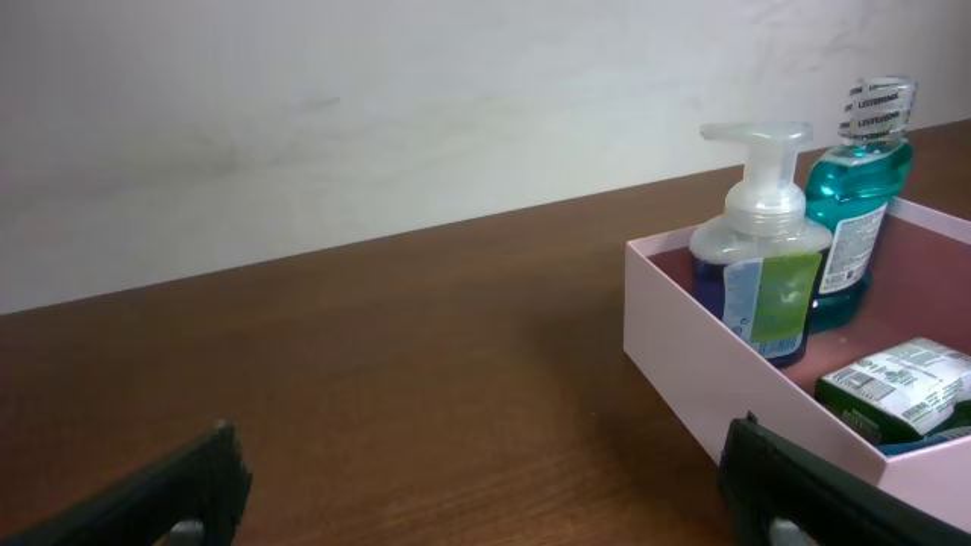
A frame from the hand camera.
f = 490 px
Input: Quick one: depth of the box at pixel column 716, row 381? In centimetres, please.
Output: 26.4 centimetres.
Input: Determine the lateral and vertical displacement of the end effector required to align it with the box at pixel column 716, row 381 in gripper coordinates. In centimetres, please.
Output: Right by 12.4 centimetres, down by 9.6 centimetres.
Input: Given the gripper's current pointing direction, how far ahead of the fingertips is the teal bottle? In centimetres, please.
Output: 22.7 centimetres.
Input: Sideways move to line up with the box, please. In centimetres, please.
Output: Right by 12.4 centimetres.
